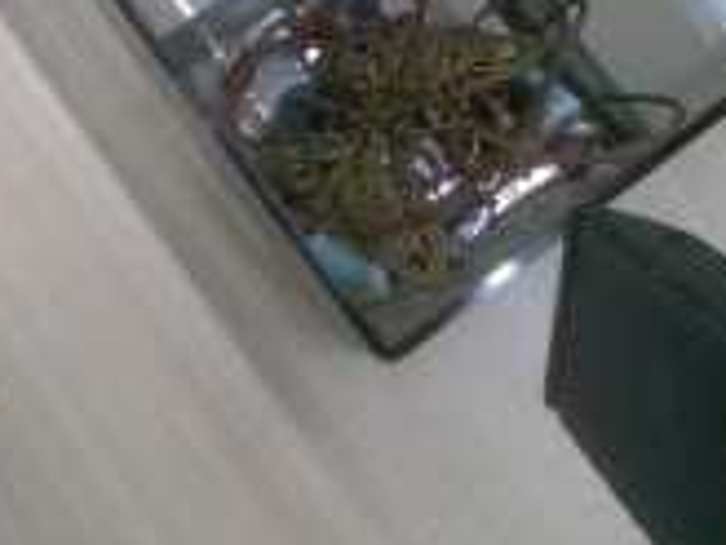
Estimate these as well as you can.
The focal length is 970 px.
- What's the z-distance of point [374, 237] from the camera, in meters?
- 0.161 m.
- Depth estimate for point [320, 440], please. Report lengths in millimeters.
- 183 mm.
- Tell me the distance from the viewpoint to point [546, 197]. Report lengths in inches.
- 6.5 in.
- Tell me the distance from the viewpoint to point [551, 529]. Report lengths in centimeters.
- 19.1 cm.
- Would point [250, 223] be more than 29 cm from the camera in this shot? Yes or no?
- No.
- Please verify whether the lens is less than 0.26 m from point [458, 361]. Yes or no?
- Yes.
